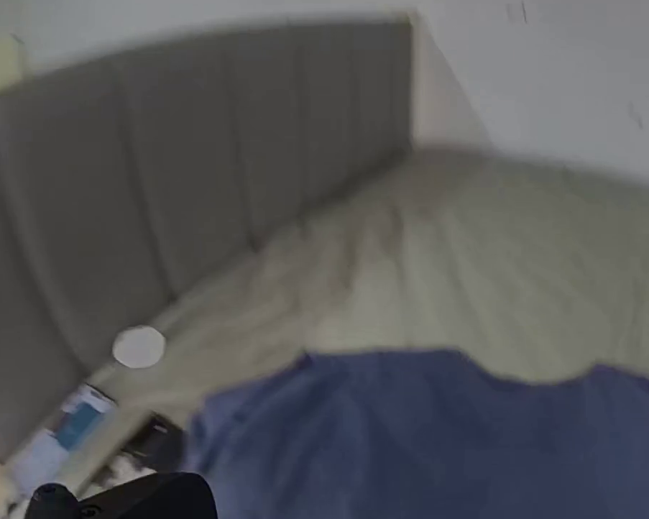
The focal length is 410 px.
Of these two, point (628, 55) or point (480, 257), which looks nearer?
point (480, 257)

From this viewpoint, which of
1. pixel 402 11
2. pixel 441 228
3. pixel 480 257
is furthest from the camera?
pixel 402 11

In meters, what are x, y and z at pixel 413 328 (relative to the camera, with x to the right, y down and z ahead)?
(0.101, 0.080, 0.456)

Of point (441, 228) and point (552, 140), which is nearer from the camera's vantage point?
point (441, 228)

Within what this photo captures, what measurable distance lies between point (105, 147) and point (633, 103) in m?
1.058

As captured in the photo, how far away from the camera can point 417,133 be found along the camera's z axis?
1.140 meters

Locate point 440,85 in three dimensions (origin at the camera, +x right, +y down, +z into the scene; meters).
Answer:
(0.294, -0.483, 1.032)

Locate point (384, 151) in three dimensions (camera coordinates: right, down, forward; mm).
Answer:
(137, -264, 971)

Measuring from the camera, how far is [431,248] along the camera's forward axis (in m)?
0.603

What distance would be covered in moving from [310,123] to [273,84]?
12.3 centimetres

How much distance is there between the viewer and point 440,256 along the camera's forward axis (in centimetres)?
57.9

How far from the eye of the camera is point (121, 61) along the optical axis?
1.380 ft

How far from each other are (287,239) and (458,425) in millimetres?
436

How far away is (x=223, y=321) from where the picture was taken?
1.707 feet

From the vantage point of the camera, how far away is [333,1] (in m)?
1.090

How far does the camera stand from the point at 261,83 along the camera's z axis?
1.979ft

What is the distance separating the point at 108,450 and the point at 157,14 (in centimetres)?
179.6

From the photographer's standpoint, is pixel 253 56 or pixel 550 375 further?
pixel 253 56

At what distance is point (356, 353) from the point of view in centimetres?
43.5

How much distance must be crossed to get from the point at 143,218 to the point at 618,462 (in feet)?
1.923

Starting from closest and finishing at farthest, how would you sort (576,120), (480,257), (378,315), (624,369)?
(624,369)
(378,315)
(480,257)
(576,120)

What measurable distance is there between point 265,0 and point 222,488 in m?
1.394

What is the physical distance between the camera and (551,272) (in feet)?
1.668
